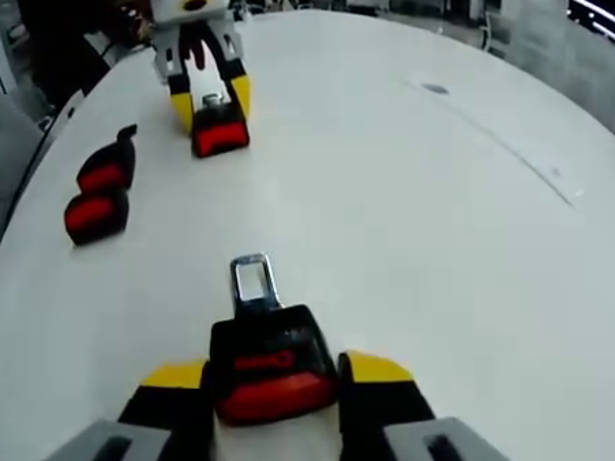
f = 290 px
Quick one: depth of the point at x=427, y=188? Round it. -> 21 centimeters
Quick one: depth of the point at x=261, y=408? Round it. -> 9 centimeters
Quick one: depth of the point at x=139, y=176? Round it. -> 23 centimeters
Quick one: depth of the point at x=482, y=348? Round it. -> 13 centimeters
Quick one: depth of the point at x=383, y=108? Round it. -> 31 centimeters
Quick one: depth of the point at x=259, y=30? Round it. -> 80 centimeters
